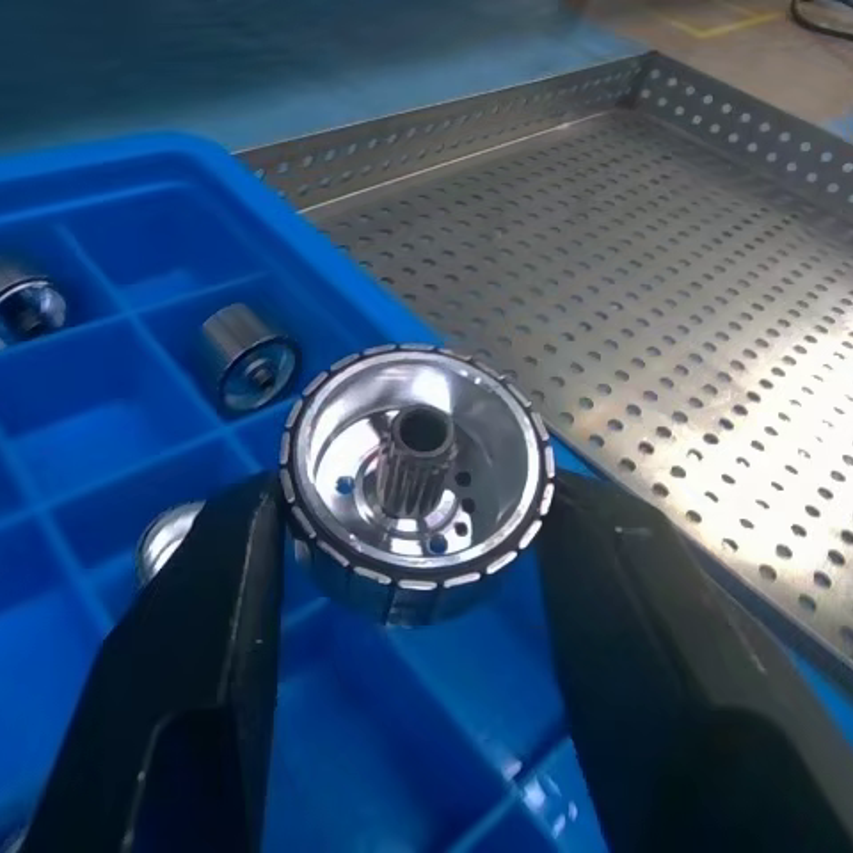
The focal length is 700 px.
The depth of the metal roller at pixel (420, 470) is 8.9 centimeters.
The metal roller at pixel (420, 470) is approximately 3.7 centimeters in width.
